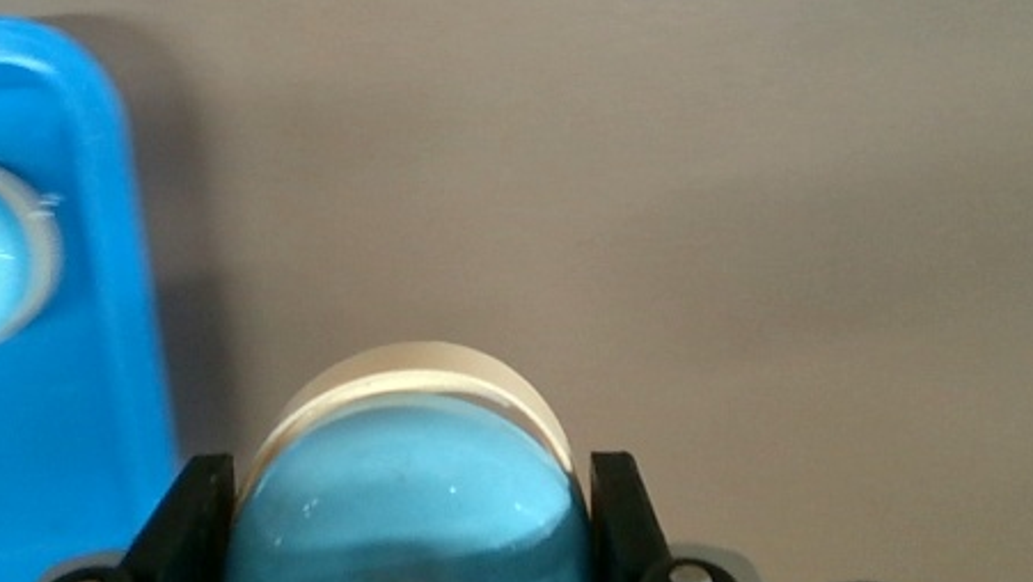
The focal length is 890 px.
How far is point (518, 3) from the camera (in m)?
0.305
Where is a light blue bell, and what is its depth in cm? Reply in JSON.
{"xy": [413, 567], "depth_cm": 11.8}
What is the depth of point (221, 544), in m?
0.142
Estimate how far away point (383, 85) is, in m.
0.306
